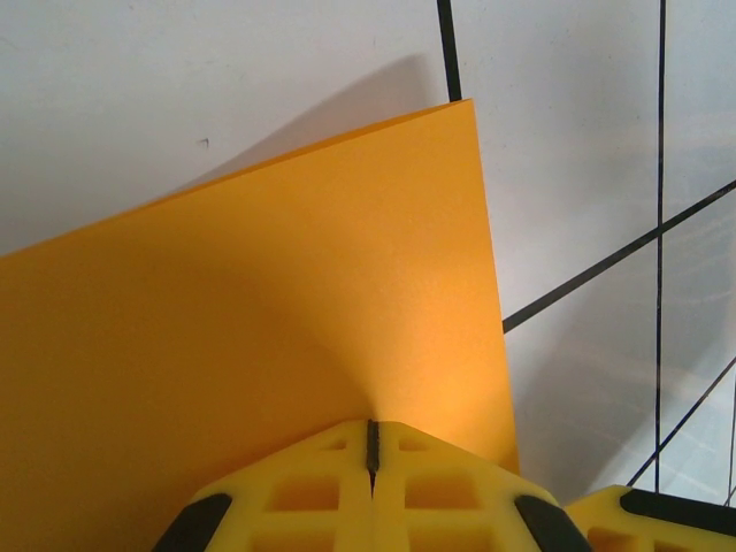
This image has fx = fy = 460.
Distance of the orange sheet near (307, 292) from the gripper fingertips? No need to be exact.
4 centimeters from the fingertips.

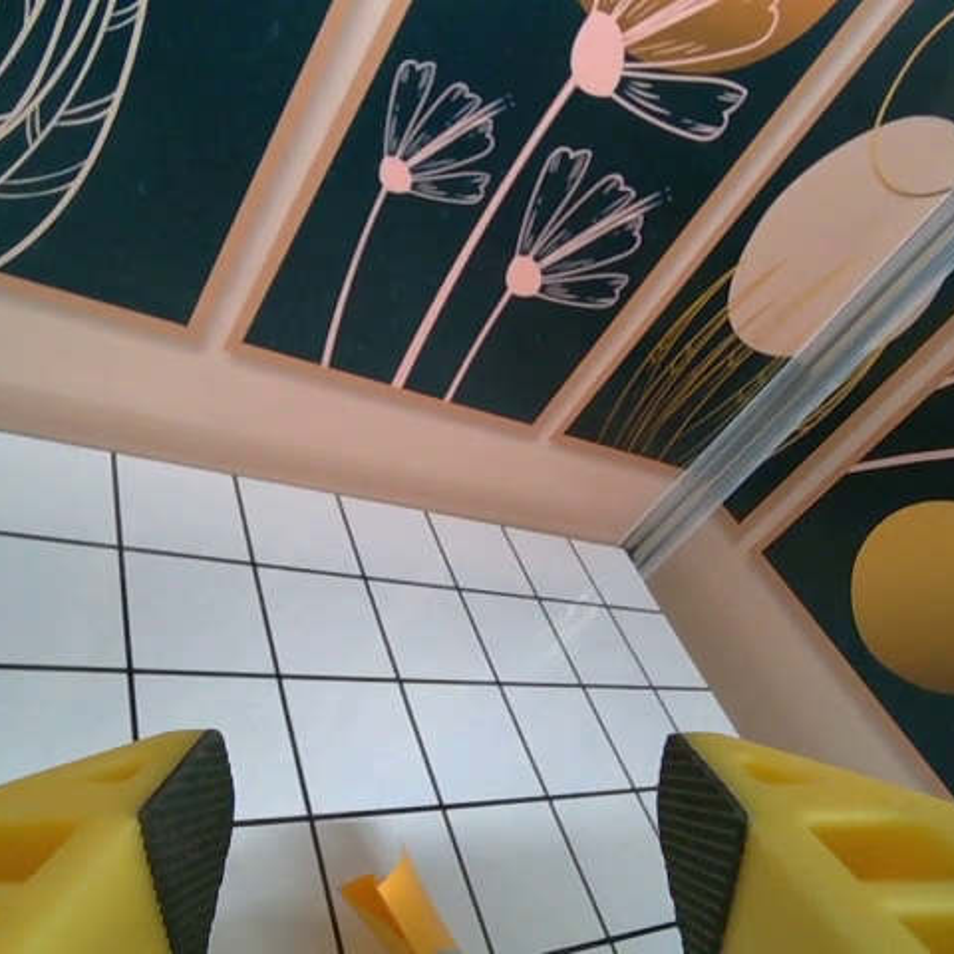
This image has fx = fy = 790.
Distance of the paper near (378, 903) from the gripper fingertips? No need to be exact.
39 centimeters from the fingertips.

